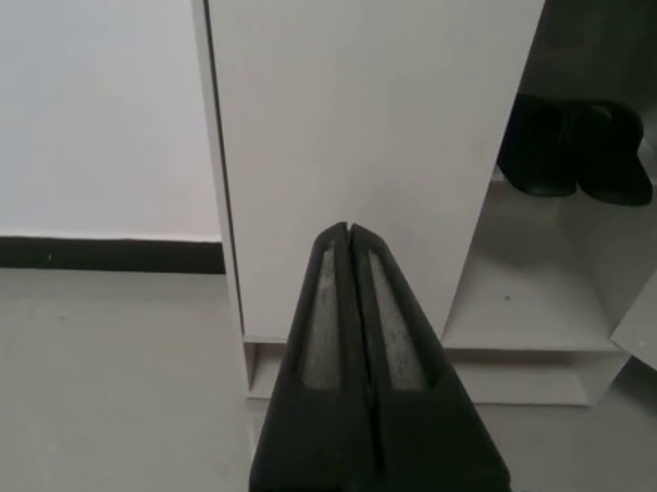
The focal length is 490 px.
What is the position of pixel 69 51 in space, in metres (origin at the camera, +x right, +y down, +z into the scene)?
(-0.307, -0.231, 0.575)

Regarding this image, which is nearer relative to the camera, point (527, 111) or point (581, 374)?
point (527, 111)

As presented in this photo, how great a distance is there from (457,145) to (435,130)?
23 millimetres

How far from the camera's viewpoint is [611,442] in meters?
0.633

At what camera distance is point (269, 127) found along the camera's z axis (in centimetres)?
37.3

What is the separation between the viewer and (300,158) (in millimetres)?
392

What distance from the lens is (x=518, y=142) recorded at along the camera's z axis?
1.635ft

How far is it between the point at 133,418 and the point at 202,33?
47.8cm

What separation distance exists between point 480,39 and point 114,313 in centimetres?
61.7

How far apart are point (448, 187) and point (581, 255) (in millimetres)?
351

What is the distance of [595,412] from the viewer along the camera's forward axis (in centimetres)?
66.3

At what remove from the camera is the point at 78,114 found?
2.051 feet

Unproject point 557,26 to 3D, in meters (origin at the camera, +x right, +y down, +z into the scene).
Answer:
(0.260, -0.250, 0.574)

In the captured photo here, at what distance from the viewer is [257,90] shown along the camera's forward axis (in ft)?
1.161

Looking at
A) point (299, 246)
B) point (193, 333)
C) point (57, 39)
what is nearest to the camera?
point (299, 246)

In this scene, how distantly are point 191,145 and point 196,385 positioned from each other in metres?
0.320

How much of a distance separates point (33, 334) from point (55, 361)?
2.55 inches

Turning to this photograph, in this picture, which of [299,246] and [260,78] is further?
[299,246]

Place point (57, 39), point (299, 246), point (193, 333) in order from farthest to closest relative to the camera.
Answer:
point (193, 333)
point (57, 39)
point (299, 246)

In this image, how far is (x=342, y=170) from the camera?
0.400 m

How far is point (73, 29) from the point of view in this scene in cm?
56.0

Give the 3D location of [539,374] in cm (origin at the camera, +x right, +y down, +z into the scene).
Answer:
(28.9, 17.7, 67.8)

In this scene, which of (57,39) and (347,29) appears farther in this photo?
(57,39)
